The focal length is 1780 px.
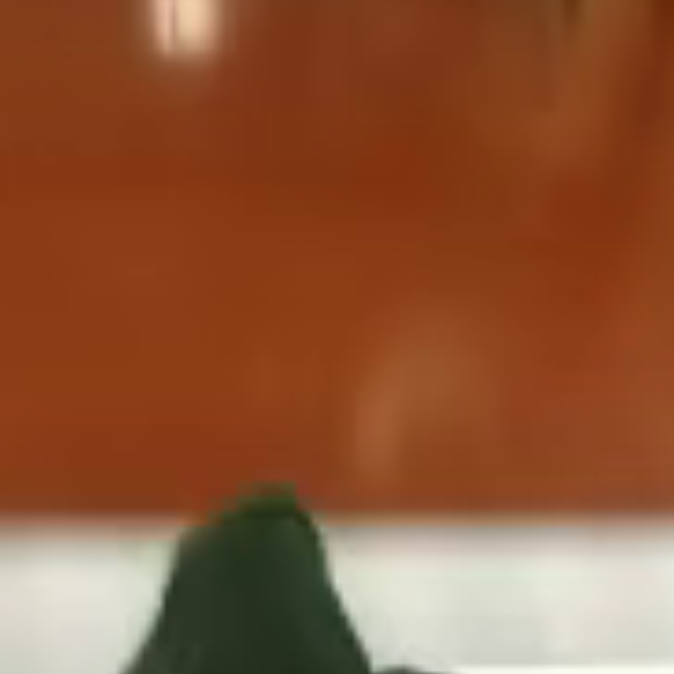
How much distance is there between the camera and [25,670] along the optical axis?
75.6 centimetres

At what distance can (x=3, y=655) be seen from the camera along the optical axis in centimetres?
75.9

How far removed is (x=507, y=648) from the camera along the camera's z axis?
0.806m

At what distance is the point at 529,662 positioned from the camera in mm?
801

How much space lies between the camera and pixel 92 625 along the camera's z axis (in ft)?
2.553

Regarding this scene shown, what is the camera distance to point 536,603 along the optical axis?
32.64 inches

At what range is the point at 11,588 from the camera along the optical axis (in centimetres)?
78.6
